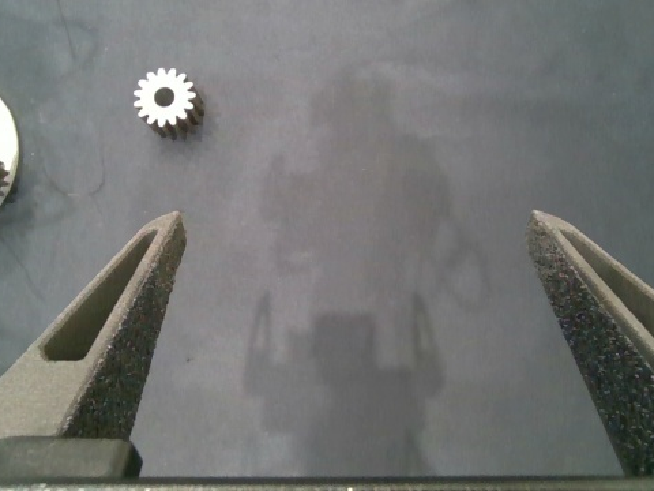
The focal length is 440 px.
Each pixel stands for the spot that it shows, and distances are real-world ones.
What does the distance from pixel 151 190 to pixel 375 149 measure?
163 millimetres

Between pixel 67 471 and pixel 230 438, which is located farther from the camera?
pixel 230 438

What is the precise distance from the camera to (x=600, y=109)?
1.076 ft

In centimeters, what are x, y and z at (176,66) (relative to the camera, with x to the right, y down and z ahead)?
(-11.3, -13.4, 32.7)

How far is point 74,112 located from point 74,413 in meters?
0.319

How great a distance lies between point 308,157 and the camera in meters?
0.319

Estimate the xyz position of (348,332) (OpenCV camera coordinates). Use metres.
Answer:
(0.014, 0.059, 0.302)

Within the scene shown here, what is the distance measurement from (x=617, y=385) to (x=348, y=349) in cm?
22.3

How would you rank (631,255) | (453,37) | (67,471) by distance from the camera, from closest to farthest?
(67,471), (631,255), (453,37)

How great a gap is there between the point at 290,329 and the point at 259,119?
6.02 inches

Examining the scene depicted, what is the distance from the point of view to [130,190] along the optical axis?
0.313 meters

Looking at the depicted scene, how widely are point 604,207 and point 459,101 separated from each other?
0.417ft

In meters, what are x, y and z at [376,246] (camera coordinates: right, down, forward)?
(0.034, 0.001, 0.311)

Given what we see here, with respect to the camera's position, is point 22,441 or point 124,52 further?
point 124,52

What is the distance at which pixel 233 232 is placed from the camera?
0.310 metres

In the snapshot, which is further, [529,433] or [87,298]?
[529,433]

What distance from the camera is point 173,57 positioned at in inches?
12.90

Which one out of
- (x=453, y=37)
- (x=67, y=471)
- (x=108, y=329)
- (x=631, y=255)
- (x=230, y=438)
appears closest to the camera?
(x=67, y=471)

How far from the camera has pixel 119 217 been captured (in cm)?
31.0

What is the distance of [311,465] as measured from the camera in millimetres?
290

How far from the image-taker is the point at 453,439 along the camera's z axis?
294 millimetres

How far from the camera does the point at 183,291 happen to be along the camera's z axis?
0.304 metres

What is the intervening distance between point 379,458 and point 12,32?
0.411 metres
